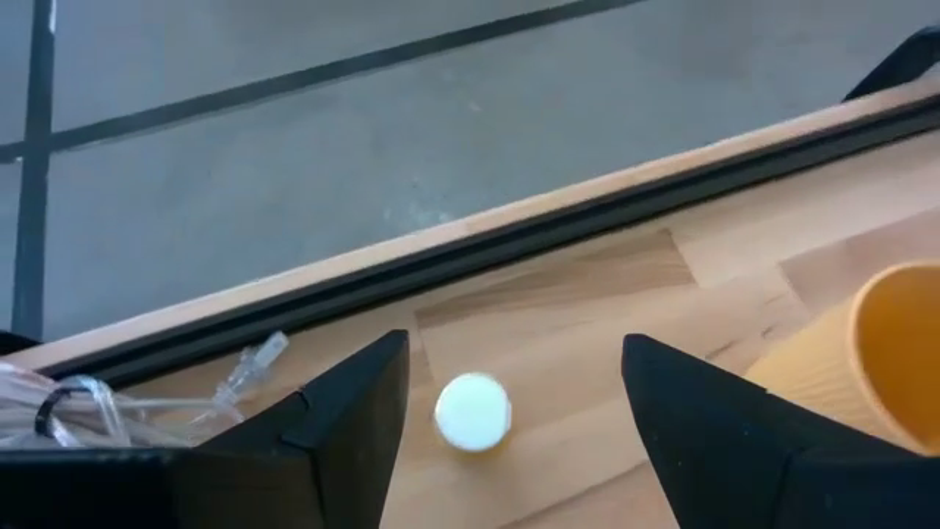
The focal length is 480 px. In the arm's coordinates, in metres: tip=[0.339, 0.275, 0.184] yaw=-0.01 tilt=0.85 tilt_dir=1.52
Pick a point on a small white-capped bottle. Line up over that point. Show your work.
Small white-capped bottle: pixel (473, 412)
Going straight down, the gripper lands at: (493, 413)
Gap right in the image: about -0.007 m
Gap up in the image: about 0.001 m
Image right, in the arm's axes = (cos(yaw), sin(yaw)) = (cos(-0.01), sin(-0.01)) = (1.000, -0.010)
Image up, in the arm's axes = (-sin(yaw), cos(yaw)) = (0.010, 1.000)
Move = gap right * image right + gap up * image up = -0.007 * (1.000, -0.010) + 0.001 * (0.010, 1.000) = (-0.007, 0.001) m
New position = tip + move = (0.339, 0.275) + (-0.007, 0.001) = (0.332, 0.276) m
Length of the move = sqrt((-0.007)^2 + 0.001^2) = 0.007 m
Lined up already (within 0.02 m)? 0.007 < 0.02, so yes
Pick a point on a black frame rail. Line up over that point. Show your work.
Black frame rail: pixel (485, 250)
Going straight down, the gripper lands at: (493, 413)
Gap right in the image: about 0.003 m
Gap up in the image: about 0.111 m
Image right, in the arm's axes = (cos(yaw), sin(yaw)) = (cos(-0.01), sin(-0.01)) = (1.000, -0.010)
Image up, in the arm's axes = (-sin(yaw), cos(yaw)) = (0.010, 1.000)
Move = gap right * image right + gap up * image up = 0.003 * (1.000, -0.010) + 0.111 * (0.010, 1.000) = (0.004, 0.111) m
New position = tip + move = (0.339, 0.275) + (0.004, 0.111) = (0.343, 0.386) m
Length of the move = sqrt(0.004^2 + 0.111^2) = 0.111 m
Lined up already (within 0.02 m)? 0.111 >= 0.02, so no
